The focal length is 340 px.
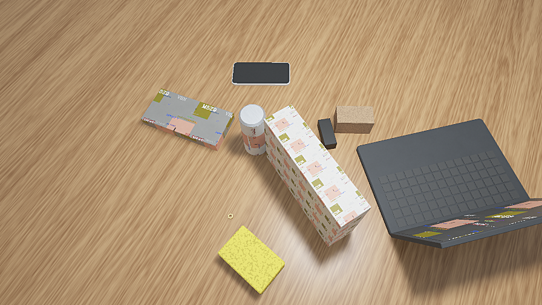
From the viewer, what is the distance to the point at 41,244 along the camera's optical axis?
69.1cm

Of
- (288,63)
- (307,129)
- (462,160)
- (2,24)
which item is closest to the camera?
(307,129)

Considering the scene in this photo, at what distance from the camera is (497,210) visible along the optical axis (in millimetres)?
643

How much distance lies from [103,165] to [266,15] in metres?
0.589

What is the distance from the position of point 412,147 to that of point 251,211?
1.256 feet

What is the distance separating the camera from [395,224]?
0.676 m

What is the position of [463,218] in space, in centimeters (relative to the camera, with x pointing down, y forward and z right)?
(12.5, 63.9, 36.3)

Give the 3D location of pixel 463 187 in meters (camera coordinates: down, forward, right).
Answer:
(0.074, 0.705, 0.400)

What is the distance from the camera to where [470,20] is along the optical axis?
929 millimetres

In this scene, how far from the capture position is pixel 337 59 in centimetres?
88.2

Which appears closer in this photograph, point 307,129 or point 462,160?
point 307,129

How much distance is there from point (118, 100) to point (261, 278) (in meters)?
0.558

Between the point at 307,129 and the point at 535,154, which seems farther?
the point at 535,154

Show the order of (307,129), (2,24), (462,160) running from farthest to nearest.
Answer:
(2,24) > (462,160) > (307,129)

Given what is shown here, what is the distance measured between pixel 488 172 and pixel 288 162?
44.3cm

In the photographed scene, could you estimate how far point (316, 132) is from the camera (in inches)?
30.99

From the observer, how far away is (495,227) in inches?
19.86

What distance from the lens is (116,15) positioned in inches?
38.47

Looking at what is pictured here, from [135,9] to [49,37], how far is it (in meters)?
0.247

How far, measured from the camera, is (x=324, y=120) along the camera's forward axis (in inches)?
30.36

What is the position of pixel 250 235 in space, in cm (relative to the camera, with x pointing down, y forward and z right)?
(15.9, 65.0, -4.0)

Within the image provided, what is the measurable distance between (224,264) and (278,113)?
31.2 centimetres

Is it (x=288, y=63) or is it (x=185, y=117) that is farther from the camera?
(x=288, y=63)
